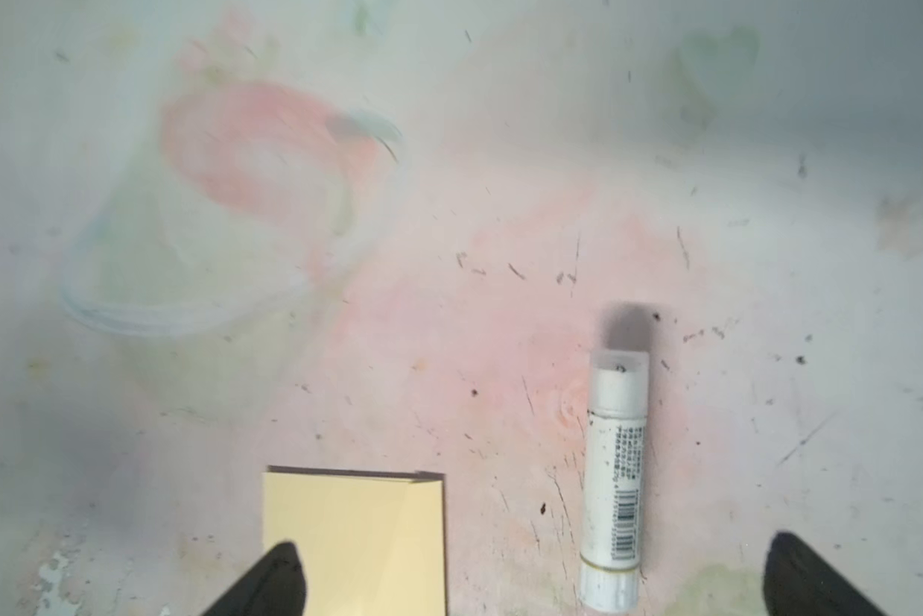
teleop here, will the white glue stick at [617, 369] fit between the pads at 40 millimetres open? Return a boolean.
True
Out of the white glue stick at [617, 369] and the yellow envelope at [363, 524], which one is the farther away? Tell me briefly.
the yellow envelope
